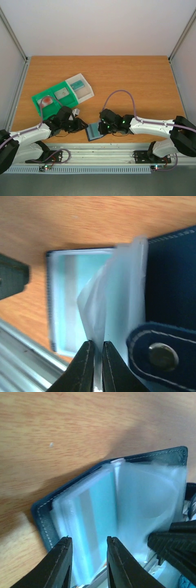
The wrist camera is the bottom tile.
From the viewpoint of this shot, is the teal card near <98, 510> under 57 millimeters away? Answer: Nope
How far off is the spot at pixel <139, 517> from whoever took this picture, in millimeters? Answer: 155 millimeters
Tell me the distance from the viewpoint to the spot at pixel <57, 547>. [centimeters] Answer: 7.7 centimeters
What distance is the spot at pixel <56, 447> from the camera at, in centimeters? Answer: 11.0 centimeters
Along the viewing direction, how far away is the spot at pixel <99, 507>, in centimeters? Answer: 13.6 centimeters
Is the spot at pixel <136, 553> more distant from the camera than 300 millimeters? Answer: Nope
